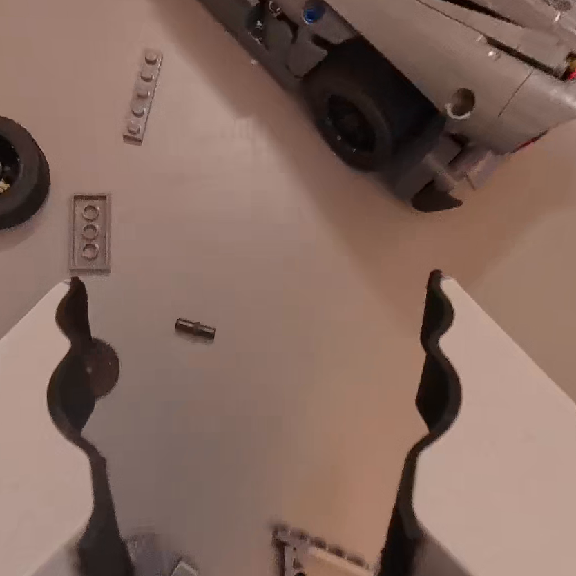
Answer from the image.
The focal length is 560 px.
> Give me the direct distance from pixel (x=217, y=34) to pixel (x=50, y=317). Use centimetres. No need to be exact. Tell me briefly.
A string stretched from pixel (x=217, y=34) to pixel (x=50, y=317) would measure 18 centimetres.
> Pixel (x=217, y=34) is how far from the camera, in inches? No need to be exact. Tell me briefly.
The range from the camera to pixel (x=217, y=34) is 10 inches.
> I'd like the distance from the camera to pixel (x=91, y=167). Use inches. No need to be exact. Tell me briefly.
In camera coordinates, pixel (x=91, y=167) has a depth of 9 inches.
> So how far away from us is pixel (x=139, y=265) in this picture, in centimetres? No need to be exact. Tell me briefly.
The camera sees pixel (x=139, y=265) at a depth of 22 centimetres.
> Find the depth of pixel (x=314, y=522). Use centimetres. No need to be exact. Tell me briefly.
The distance between the lens and pixel (x=314, y=522) is 21 centimetres.
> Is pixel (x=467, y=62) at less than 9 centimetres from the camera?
no
